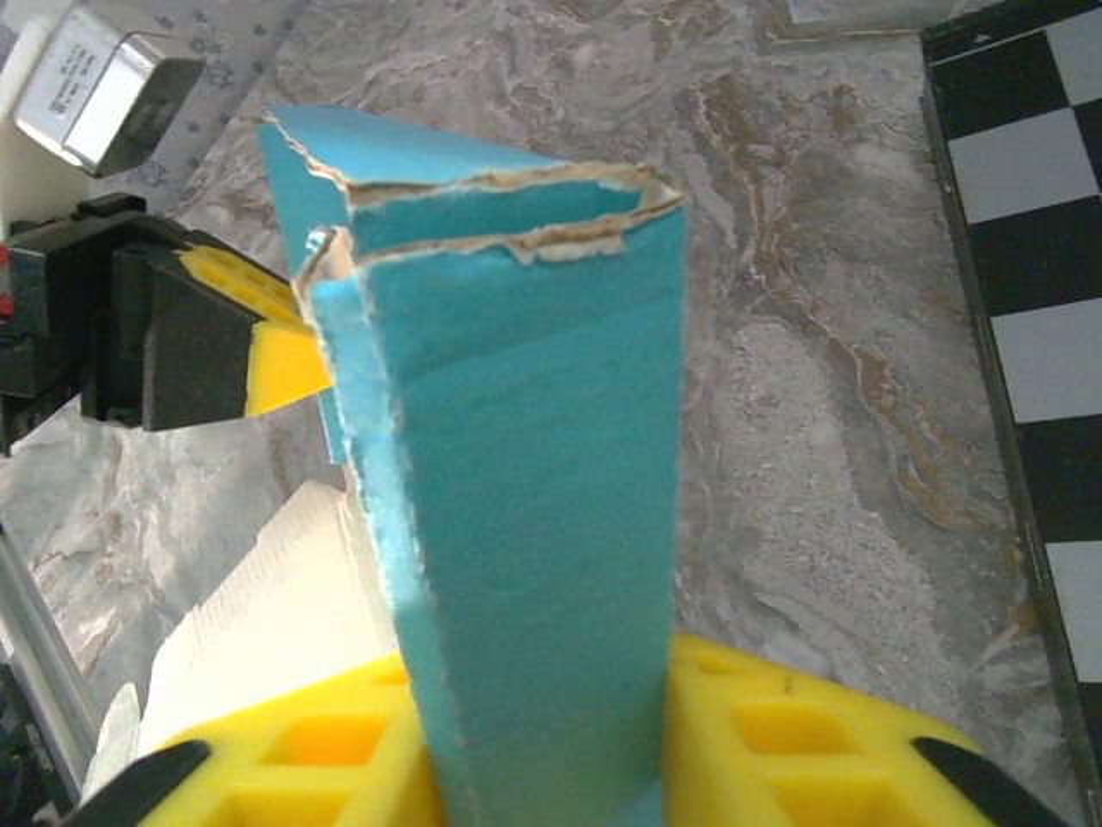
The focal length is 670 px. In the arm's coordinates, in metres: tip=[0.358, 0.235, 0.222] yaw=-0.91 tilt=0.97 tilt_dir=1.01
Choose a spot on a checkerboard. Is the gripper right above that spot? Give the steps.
Checkerboard: pixel (1011, 68)
Where the gripper would land: (560, 669)
Offset right in the image: about 0.127 m
Offset up in the image: about 0.224 m
Image right, in the arm's axes = (cos(yaw), sin(yaw)) = (cos(-0.91), sin(-0.91)) = (0.614, -0.790)
Image up, in the arm's axes = (-sin(yaw), cos(yaw)) = (0.790, 0.614)
Move = offset right * image right + offset up * image up = 0.127 * (0.614, -0.790) + 0.224 * (0.790, 0.614) = (0.255, 0.037) m
Target = tip + move = (0.358, 0.235) + (0.255, 0.037) = (0.613, 0.272) m
Distance to move = sqrt(0.255^2 + 0.037^2) = 0.258 m
Lined up (within 0.02 m)? 0.258 >= 0.02, so no
